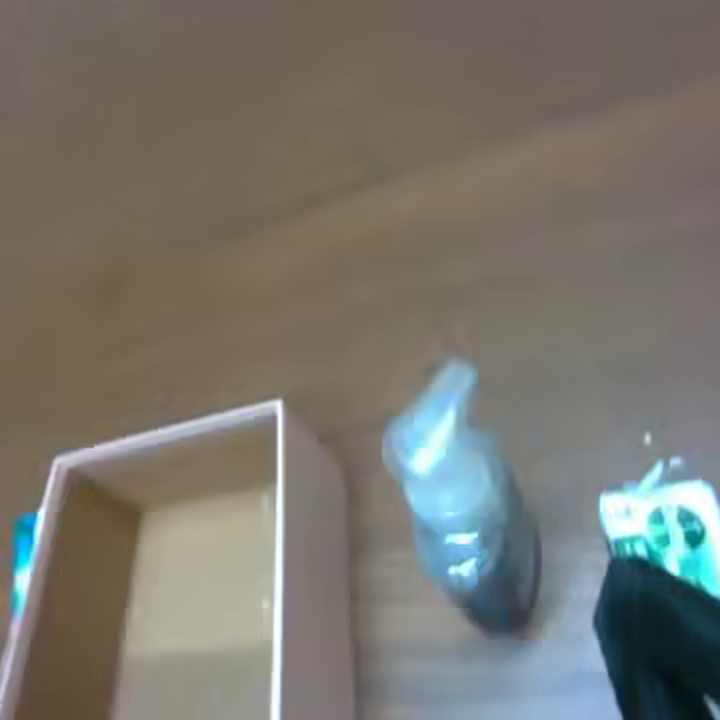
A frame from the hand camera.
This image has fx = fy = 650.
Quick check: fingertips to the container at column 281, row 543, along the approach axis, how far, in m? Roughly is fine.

Approx. 0.20 metres

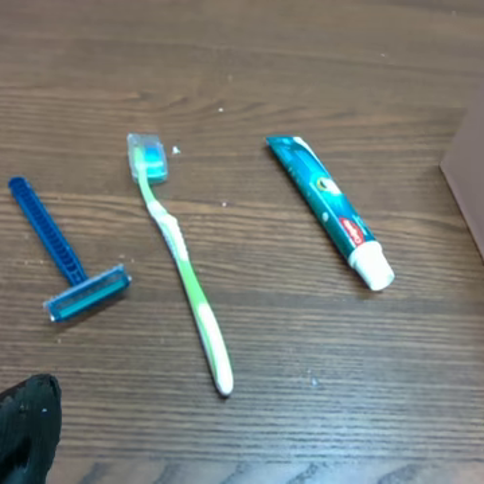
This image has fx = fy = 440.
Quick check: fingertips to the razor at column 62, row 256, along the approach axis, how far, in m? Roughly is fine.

Approx. 0.15 metres

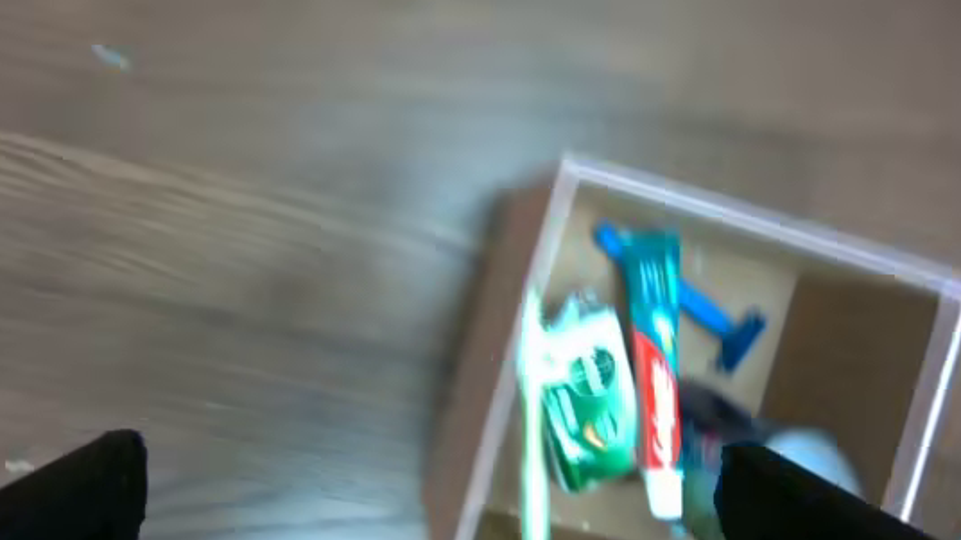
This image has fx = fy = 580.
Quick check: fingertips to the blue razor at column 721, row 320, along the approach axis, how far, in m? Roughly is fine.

Approx. 0.21 metres

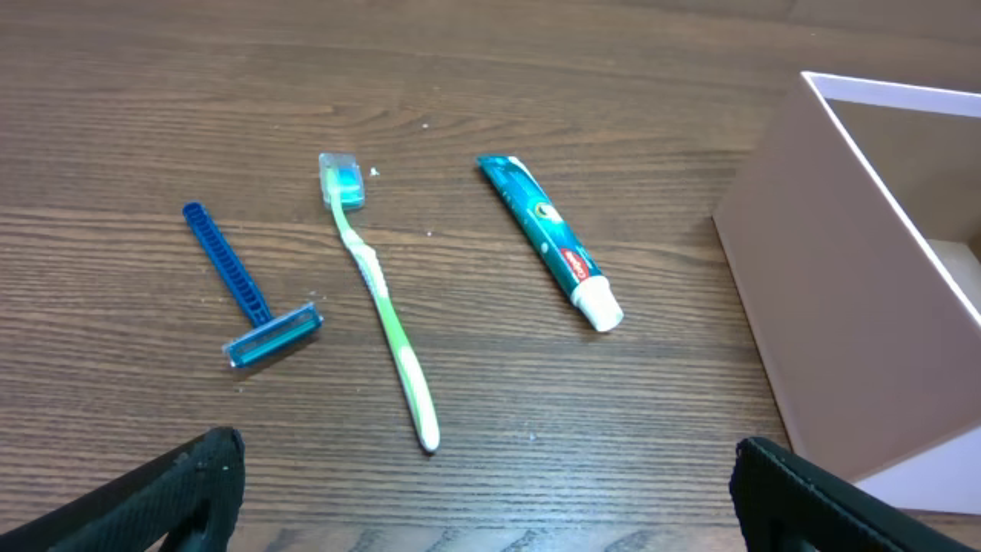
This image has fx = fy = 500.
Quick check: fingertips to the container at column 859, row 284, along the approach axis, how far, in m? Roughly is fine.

Approx. 0.11 metres

